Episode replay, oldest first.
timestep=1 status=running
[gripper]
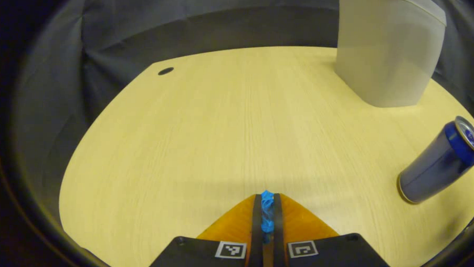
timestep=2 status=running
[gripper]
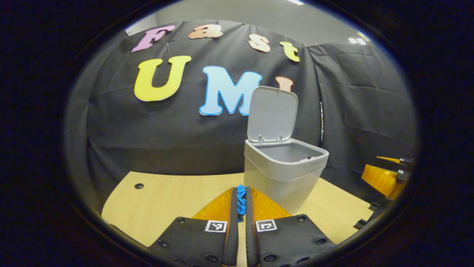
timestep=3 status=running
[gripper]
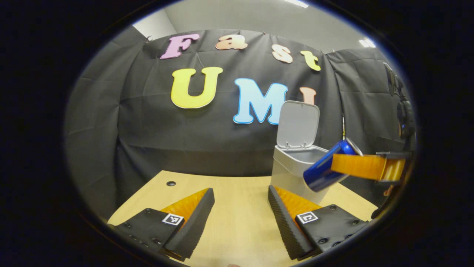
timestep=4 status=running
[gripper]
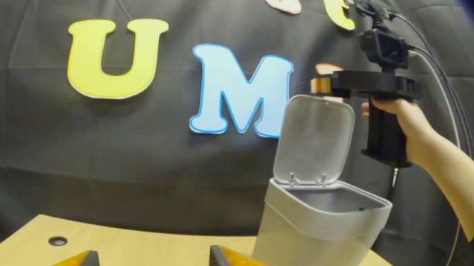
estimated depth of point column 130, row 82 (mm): 653
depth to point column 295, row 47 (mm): 832
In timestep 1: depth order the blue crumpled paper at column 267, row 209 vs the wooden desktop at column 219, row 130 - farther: wooden desktop
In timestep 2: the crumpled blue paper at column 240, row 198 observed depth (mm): 113
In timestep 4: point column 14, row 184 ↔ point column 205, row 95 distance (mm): 746
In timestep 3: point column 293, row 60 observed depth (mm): 656
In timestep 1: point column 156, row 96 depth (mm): 377
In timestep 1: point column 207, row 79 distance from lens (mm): 398
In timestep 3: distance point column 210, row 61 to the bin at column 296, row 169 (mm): 797
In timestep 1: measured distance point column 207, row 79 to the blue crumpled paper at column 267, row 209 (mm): 371
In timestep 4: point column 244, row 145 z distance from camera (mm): 774
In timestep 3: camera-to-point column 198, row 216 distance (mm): 74
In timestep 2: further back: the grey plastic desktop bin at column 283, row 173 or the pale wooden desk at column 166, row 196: pale wooden desk
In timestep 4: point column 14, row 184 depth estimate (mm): 523
